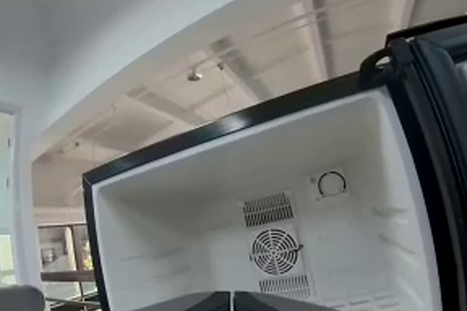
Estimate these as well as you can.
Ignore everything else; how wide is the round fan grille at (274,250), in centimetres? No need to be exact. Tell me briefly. The span of the round fan grille at (274,250) from edge to edge is 8 cm.
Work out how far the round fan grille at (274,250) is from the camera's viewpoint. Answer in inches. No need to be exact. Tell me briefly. In this image, the depth of the round fan grille at (274,250) is roughly 16 in.
